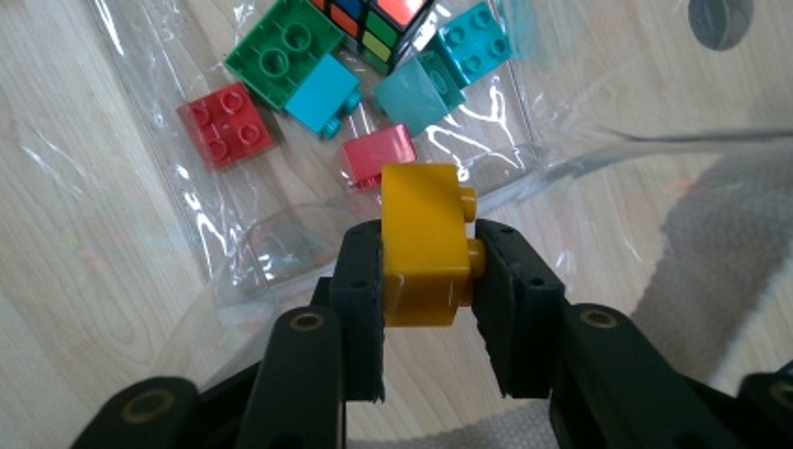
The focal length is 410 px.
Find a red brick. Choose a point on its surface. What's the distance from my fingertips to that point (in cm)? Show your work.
Where the fingertips would meet: pixel (428, 248), depth ≈ 11.2 cm
Red brick: pixel (227, 124), depth ≈ 18.7 cm
Forward = object depth - fingertip depth = 18.7 - 11.2 = 7.5 cm
Right of the fingertips ≈ -8.6 cm
Down from the fingertips ≈ -5.3 cm
Distance = √(forward² + right² + down²) = √(7.5² + (-8.6)² + (-5.3)²) = 12.6 cm
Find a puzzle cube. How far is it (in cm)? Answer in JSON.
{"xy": [374, 23], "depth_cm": 16.8}
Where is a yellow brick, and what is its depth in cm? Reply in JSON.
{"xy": [425, 246], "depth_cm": 9.6}
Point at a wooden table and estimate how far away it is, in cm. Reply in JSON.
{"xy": [57, 281], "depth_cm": 19.6}
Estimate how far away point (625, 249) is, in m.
0.26
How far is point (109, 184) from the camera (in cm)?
19.7
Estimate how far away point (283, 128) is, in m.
0.21
